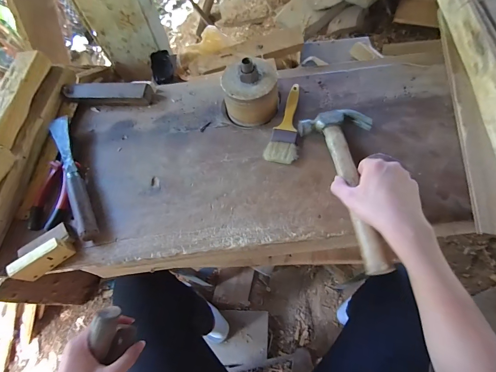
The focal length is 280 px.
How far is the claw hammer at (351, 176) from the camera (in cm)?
43.0
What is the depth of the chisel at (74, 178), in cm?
50.4
